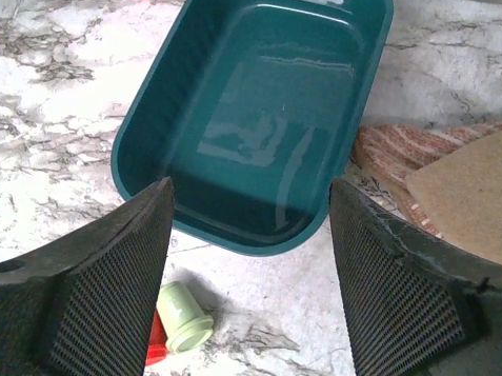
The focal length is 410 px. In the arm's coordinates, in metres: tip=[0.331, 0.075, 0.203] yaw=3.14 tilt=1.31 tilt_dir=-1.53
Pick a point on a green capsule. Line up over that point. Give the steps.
Green capsule: pixel (184, 318)
Spot straight below the gripper: (278, 251)
Error right in the picture ~ -0.070 m
Error up in the picture ~ -0.038 m
Picture right, in the arm's axes = (cos(yaw), sin(yaw)) = (cos(3.14), sin(3.14)) = (-1.000, 0.002)
Picture up, in the arm's axes = (-sin(yaw), cos(yaw)) = (-0.002, -1.000)
Move = error right * picture right + error up * picture up = -0.070 * (-1.000, 0.002) + (-0.038) * (-0.002, -1.000) = (0.070, 0.038) m
New position = tip + move = (0.331, 0.075) + (0.070, 0.038) = (0.401, 0.113) m
Length of the move = sqrt(0.070**2 + 0.038**2) = 0.080 m
Lined up before the move (within 0.02 m)? 0.080 >= 0.02, so no
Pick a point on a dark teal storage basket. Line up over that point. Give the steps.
Dark teal storage basket: pixel (265, 87)
Spot straight below the gripper: (278, 251)
Error right in the picture ~ -0.014 m
Error up in the picture ~ 0.155 m
Picture right, in the arm's axes = (cos(yaw), sin(yaw)) = (cos(3.14), sin(3.14)) = (-1.000, 0.002)
Picture up, in the arm's axes = (-sin(yaw), cos(yaw)) = (-0.002, -1.000)
Move = error right * picture right + error up * picture up = -0.014 * (-1.000, 0.002) + 0.155 * (-0.002, -1.000) = (0.014, -0.155) m
New position = tip + move = (0.331, 0.075) + (0.014, -0.155) = (0.345, -0.080) m
Length of the move = sqrt(0.014**2 + (-0.155)**2) = 0.156 m
Lined up before the move (within 0.02 m)? 0.156 >= 0.02, so no
